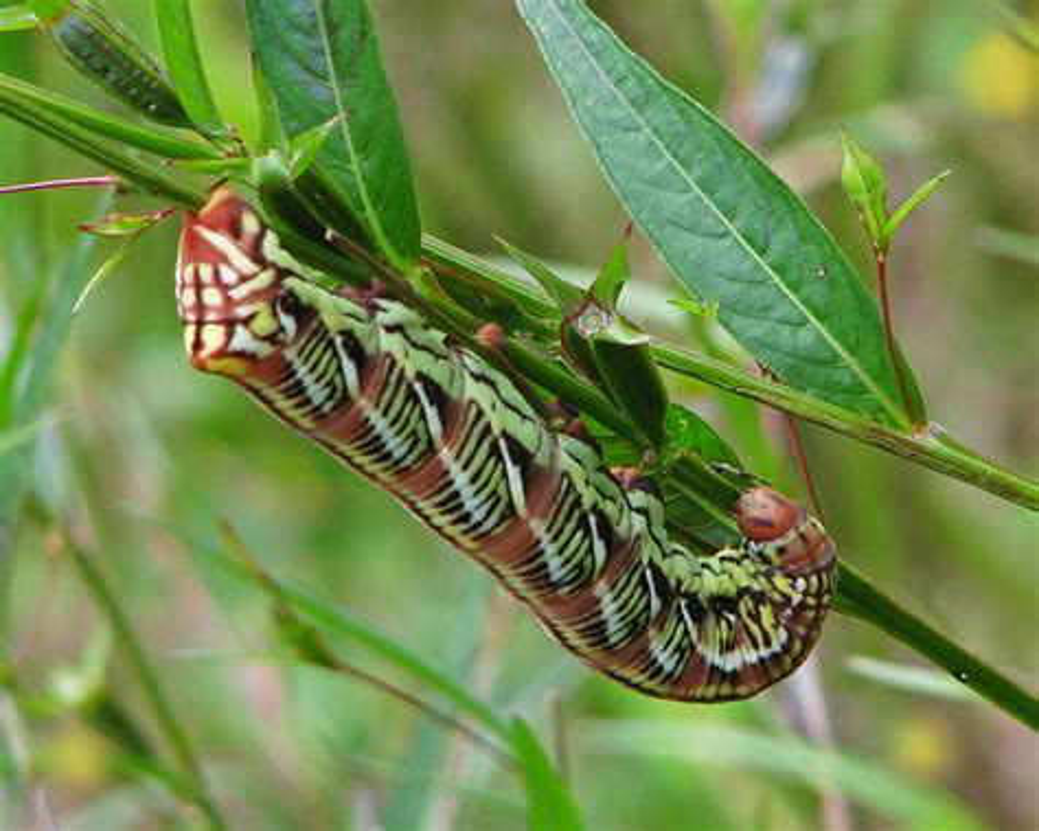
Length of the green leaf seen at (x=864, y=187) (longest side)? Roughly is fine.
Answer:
10 millimetres.
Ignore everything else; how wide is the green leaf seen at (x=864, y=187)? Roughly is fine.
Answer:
4 millimetres.
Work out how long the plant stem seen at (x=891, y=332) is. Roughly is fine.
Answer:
15 millimetres.
